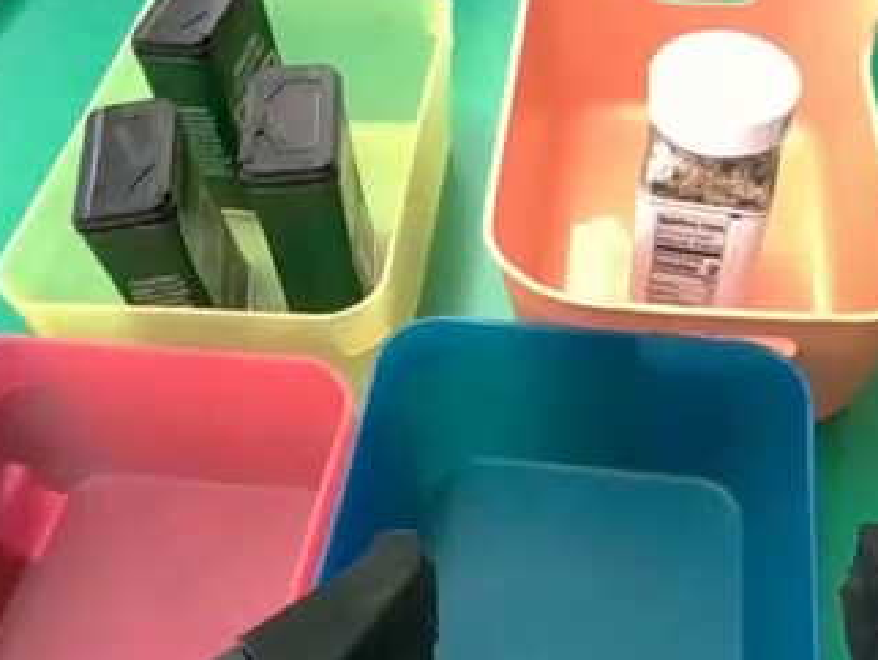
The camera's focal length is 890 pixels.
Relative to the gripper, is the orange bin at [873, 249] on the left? Nope
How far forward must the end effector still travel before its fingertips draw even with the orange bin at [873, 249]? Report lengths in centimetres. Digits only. 22.6
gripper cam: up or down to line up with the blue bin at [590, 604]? down
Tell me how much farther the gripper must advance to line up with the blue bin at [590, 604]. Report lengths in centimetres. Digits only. 15.2
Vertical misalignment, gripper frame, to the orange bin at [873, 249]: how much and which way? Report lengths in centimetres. up by 0.6
